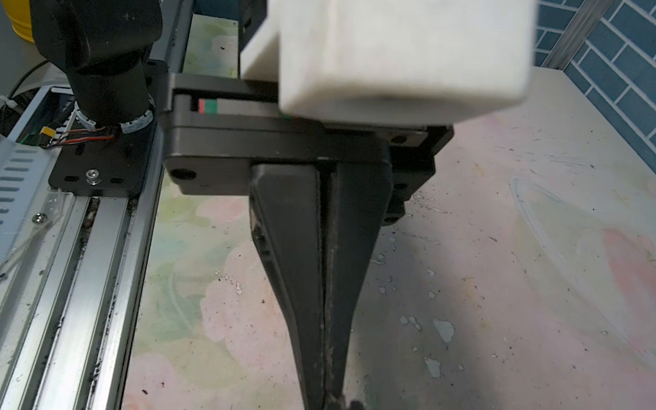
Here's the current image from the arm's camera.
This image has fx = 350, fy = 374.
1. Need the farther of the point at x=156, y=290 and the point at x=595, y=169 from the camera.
point at x=595, y=169
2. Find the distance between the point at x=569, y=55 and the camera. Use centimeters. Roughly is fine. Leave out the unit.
73
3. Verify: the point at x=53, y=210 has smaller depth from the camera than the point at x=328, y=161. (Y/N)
N
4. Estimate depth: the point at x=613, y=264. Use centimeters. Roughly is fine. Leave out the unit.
40
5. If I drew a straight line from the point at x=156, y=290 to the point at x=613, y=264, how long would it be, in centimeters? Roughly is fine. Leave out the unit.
48
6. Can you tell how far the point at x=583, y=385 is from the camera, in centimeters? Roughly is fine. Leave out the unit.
30
